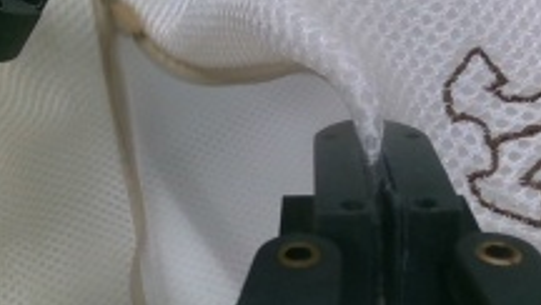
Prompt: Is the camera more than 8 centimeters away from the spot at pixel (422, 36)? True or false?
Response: true

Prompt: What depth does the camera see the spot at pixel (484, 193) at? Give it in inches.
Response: Roughly 5.5 inches.

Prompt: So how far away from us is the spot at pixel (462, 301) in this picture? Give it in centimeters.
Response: Its depth is about 6.8 centimeters.

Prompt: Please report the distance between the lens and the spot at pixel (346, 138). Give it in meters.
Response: I'd estimate 0.104 meters.

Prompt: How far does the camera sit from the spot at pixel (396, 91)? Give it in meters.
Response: The depth is 0.152 meters.

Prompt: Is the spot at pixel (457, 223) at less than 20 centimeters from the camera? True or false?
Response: true

